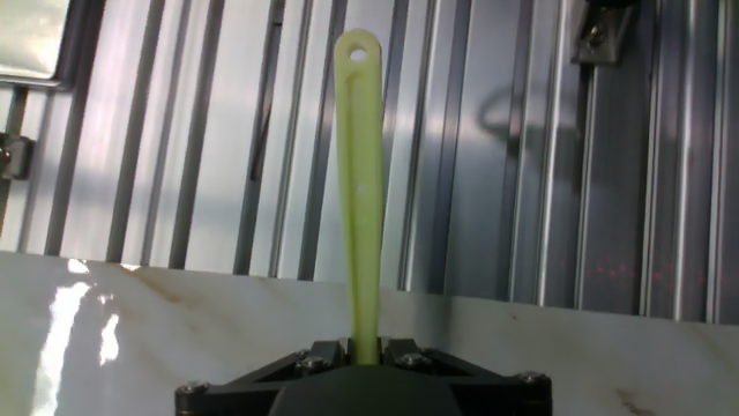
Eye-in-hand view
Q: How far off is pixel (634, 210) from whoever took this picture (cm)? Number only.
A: 31.7
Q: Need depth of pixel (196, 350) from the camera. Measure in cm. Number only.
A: 31.5
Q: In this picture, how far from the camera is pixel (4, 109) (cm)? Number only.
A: 34.2
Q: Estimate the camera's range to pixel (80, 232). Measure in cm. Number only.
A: 32.7
